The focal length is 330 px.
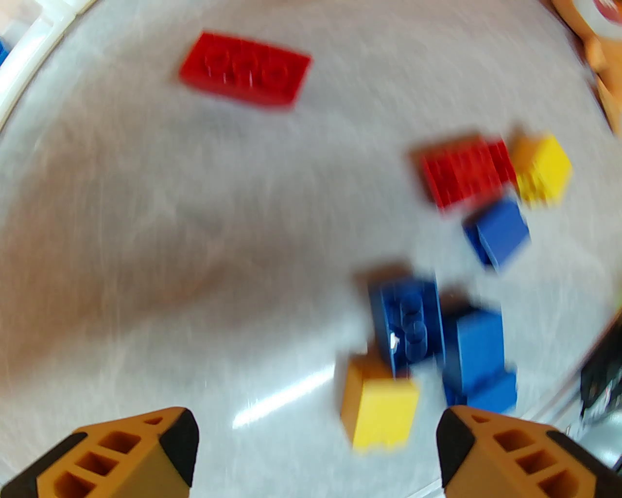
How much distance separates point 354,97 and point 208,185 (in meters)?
0.10

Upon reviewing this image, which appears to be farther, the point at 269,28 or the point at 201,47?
the point at 269,28

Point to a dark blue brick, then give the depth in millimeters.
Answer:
[407, 320], 156 millimeters

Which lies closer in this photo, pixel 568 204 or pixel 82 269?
pixel 82 269

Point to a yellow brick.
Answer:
[382, 403]

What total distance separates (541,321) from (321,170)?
19.6 centimetres

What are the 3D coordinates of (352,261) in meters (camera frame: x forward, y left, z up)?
(0.173, -0.023, -0.001)

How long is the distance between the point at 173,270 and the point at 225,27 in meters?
0.15

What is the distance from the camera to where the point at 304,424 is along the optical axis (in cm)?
17.5

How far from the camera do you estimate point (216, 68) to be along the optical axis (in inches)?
5.41

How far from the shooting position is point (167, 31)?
0.15 metres

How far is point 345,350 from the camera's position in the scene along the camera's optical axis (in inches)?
6.92

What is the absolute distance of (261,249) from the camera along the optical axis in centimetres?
16.7

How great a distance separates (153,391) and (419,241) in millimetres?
177

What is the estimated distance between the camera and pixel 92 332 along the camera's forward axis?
156mm

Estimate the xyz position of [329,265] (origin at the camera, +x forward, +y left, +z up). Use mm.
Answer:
(172, -10, -3)

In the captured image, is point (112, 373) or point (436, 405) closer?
point (112, 373)

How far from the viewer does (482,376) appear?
15.4cm

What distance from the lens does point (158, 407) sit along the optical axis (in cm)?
16.4
